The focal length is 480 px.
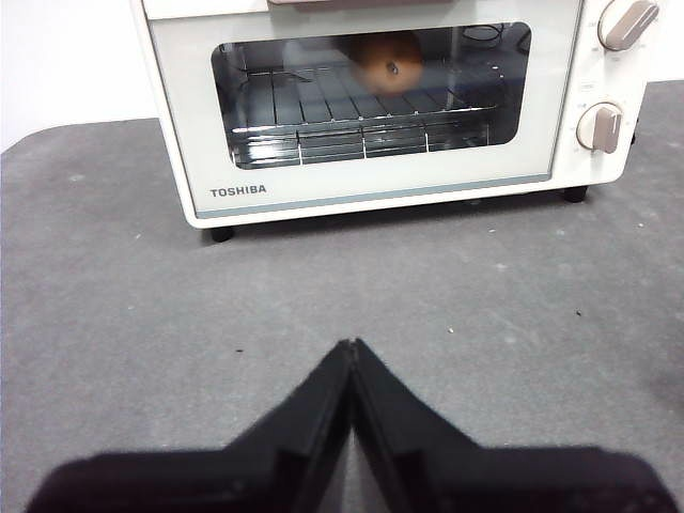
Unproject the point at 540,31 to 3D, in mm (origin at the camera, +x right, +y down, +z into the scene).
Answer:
(131, -156, 337)

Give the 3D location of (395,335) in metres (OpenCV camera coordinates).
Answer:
(0.029, 0.049, 0.302)

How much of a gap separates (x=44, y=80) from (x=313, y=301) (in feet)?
1.984

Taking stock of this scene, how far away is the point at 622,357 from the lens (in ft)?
0.913

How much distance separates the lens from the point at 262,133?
1.164ft

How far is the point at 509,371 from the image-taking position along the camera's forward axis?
0.897 feet

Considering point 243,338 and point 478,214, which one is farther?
point 478,214

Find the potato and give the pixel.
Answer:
(388, 63)

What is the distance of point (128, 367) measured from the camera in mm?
291

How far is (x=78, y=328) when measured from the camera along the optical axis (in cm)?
32.2

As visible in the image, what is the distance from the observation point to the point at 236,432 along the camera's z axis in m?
0.248

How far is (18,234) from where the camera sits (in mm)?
438

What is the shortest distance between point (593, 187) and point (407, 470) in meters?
0.463

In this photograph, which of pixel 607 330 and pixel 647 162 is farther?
pixel 647 162

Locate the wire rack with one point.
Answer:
(363,112)

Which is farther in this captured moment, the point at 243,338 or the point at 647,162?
the point at 647,162

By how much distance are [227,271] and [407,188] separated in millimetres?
156

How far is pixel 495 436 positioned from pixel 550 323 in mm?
98

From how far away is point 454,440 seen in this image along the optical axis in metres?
0.081
